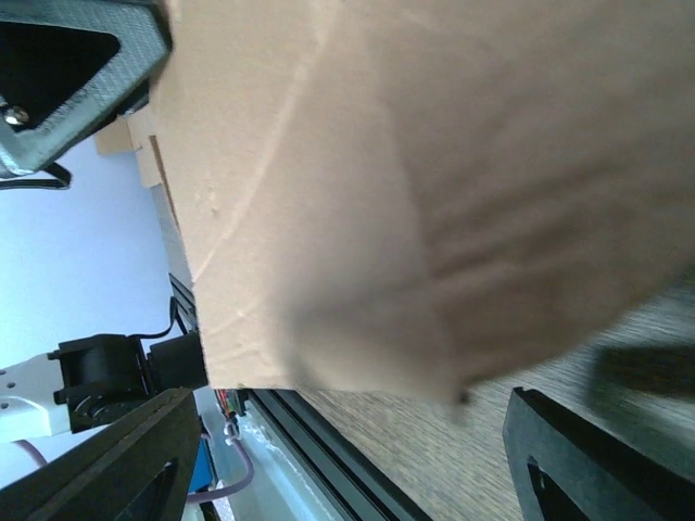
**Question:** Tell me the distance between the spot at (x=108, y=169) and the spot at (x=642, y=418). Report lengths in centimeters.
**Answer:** 76.0 centimeters.

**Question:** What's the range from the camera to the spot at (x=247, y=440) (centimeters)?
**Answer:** 45.9 centimeters.

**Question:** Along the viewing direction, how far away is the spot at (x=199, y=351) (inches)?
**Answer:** 17.9 inches.

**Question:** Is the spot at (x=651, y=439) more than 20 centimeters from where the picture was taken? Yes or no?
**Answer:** No.

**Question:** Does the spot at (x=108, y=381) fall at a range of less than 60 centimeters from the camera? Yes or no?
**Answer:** Yes.

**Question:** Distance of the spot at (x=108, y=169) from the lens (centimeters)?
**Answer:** 67.7 centimeters.

